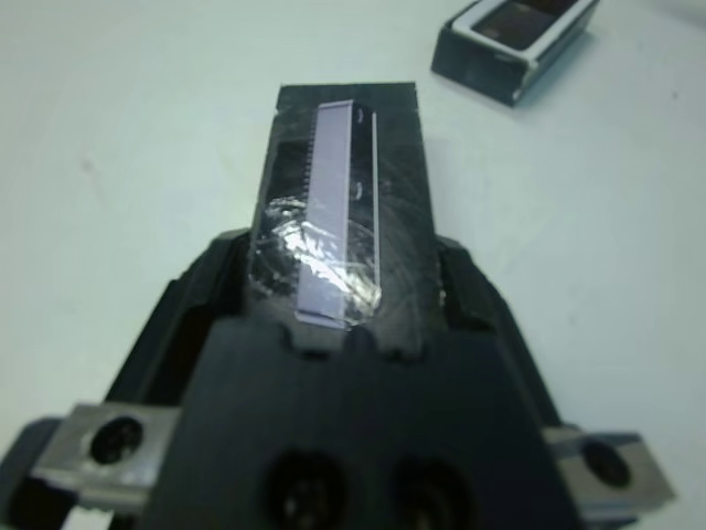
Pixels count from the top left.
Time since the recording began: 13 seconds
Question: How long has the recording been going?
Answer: 13 seconds.

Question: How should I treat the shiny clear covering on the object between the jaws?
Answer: Grip gently, so it doesn't tear.

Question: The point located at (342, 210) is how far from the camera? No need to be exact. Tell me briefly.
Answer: Looks like 10 cm.

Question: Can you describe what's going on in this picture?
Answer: A dark gripper reaches in from the bottom of the view, with a dark, flat-topped object between its jaws. The object has a shiny, wrinkled clear covering and a pale stripe running along it. Another small dark box with a white-edged top sits on the pale surface near the upper right.

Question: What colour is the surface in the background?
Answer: Pale, greenish white.

